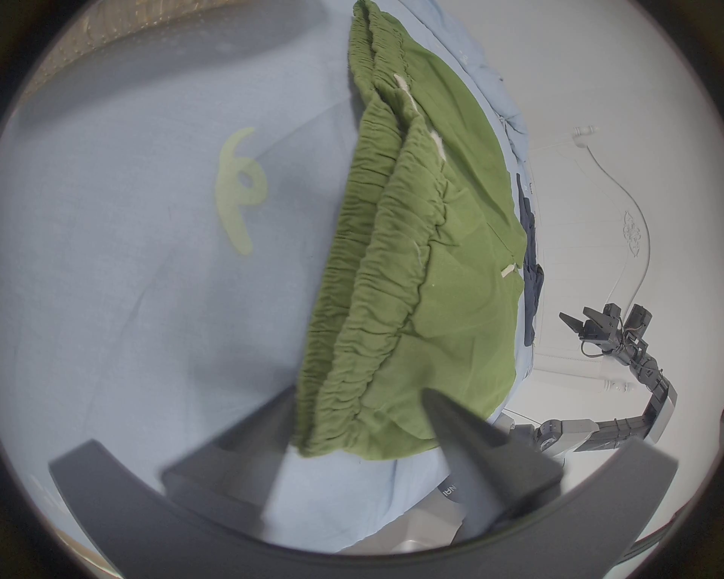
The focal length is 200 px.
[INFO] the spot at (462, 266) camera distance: 10.2 cm
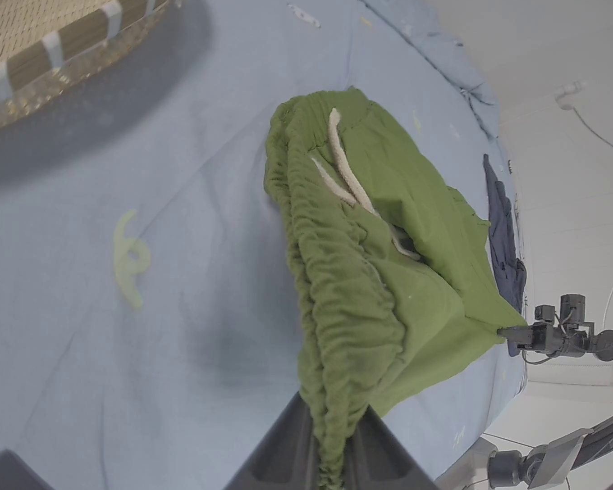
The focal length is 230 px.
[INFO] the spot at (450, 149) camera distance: 40.9 cm
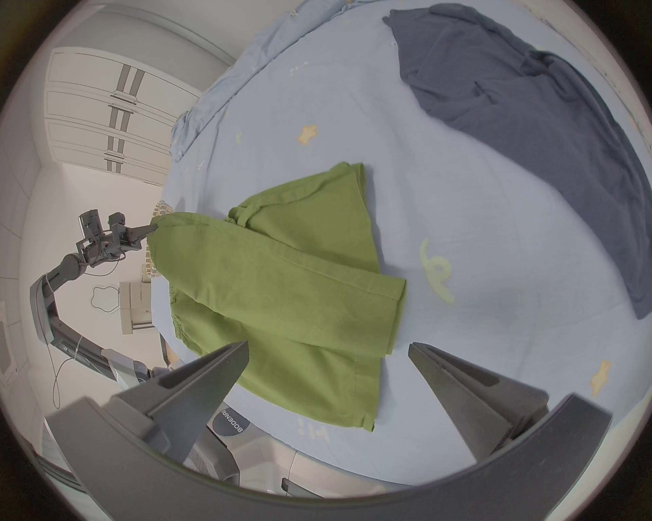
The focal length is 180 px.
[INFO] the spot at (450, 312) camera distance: 11.5 cm
